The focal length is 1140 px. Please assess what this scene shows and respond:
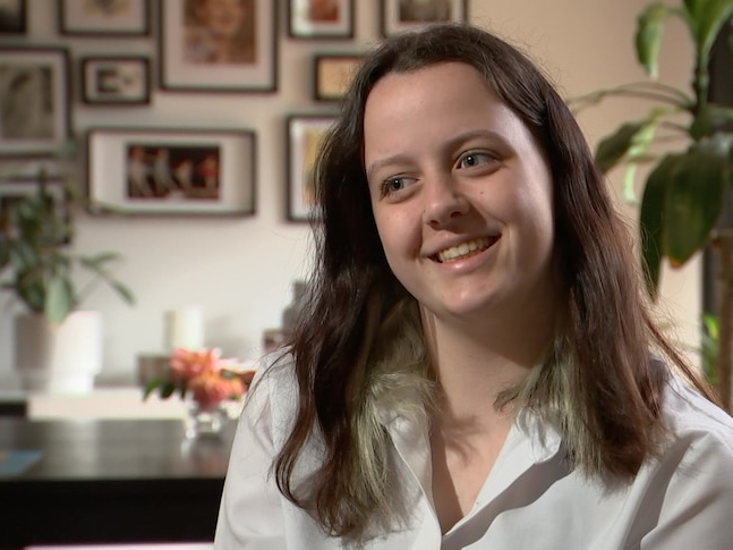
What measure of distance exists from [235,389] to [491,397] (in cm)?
143

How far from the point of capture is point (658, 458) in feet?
3.78

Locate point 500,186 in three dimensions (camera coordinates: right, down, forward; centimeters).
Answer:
(14, -9, 115)

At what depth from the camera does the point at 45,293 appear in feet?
12.9

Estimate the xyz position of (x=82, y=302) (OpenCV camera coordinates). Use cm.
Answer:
(-104, 10, 422)

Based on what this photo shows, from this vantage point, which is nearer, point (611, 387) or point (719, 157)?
point (611, 387)

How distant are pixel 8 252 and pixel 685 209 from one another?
8.10 ft

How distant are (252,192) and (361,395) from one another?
9.73 feet

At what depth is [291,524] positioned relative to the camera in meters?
1.25

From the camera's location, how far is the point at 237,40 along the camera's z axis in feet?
13.8

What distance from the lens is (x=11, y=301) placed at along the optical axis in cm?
419

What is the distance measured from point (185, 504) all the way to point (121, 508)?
0.12 m

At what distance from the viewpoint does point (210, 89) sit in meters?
4.20

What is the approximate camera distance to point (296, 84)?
14.0 feet

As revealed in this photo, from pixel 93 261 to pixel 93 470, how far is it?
1952 mm

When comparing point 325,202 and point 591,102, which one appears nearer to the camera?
point 325,202

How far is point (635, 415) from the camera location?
1.15 metres

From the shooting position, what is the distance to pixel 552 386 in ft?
4.04

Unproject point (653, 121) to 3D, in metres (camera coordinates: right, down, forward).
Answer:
(0.68, -0.36, 2.70)

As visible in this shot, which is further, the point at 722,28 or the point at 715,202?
the point at 722,28

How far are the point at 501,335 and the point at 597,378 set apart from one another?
0.12m

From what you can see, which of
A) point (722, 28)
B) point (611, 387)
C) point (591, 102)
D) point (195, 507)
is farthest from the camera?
point (722, 28)

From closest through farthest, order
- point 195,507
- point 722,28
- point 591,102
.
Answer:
point 195,507 → point 591,102 → point 722,28
